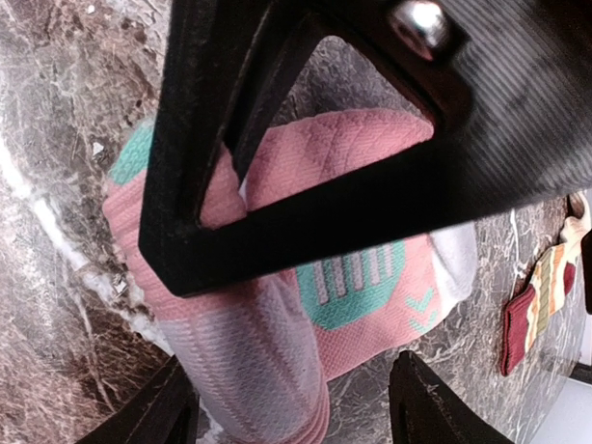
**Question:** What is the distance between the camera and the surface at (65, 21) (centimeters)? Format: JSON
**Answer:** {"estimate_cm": 7.3}

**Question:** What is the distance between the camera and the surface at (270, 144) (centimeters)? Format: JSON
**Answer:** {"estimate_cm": 9.7}

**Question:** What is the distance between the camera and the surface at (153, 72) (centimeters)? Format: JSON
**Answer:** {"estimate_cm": 9.0}

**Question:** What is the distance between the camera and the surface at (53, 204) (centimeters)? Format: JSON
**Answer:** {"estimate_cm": 7.8}

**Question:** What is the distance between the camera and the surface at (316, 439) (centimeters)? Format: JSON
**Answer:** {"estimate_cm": 8.1}

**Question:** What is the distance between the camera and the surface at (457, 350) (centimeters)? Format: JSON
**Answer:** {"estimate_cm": 18.3}

